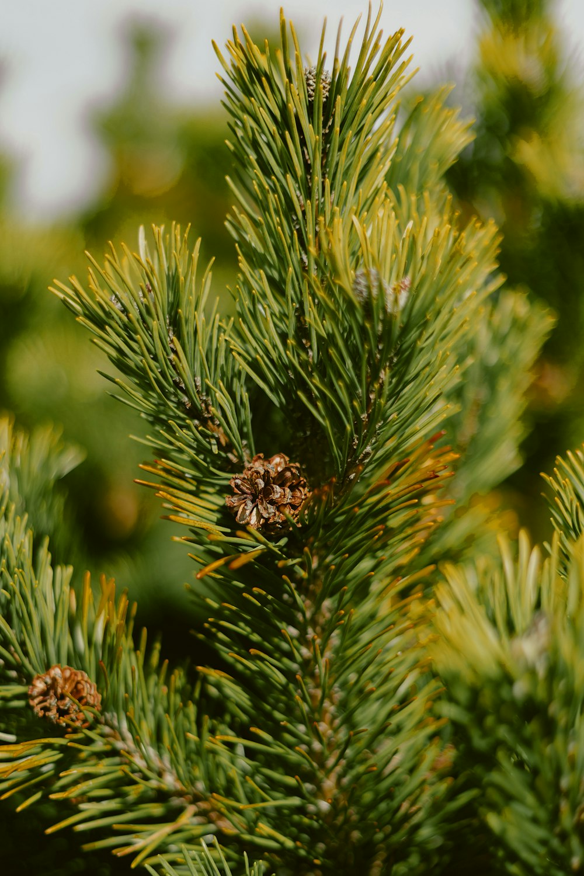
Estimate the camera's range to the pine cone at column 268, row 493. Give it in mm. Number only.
336
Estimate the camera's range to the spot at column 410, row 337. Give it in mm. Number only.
301
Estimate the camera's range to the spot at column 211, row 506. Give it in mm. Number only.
348
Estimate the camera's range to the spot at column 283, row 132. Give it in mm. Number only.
346
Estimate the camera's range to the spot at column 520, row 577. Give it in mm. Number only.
277
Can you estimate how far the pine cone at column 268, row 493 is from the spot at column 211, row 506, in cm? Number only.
2.8
